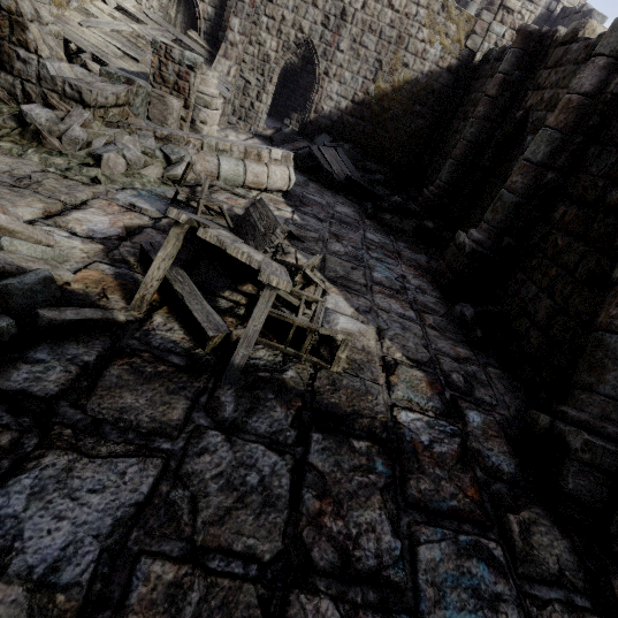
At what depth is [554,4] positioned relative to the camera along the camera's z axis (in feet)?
64.7

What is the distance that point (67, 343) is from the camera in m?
3.31

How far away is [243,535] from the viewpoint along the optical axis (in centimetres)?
254

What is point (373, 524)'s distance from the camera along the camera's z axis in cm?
291

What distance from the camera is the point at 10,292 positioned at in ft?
10.4

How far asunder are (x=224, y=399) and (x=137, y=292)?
1534mm

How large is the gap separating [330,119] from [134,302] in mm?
14333

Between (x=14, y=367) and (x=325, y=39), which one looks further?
(x=325, y=39)

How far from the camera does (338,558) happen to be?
8.59ft

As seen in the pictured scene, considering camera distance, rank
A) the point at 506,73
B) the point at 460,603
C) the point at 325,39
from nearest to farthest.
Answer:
the point at 460,603 < the point at 506,73 < the point at 325,39

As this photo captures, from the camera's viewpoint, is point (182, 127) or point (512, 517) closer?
point (512, 517)

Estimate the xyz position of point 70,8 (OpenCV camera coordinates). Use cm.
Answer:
(-769, -971, 1203)

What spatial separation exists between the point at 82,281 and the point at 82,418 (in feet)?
6.03

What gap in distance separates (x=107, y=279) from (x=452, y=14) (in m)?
16.0

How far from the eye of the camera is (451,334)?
21.2ft

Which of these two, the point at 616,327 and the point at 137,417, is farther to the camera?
the point at 616,327

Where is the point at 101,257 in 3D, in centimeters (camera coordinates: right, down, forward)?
(-251, -63, 456)

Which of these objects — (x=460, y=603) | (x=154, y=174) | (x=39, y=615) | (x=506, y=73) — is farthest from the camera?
(x=506, y=73)

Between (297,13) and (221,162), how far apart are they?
9759 millimetres

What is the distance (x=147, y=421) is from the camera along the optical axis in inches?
117

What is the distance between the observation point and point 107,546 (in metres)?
2.24

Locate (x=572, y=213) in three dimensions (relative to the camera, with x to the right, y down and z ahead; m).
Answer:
(4.45, -1.61, 6.02)

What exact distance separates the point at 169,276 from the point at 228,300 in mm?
780
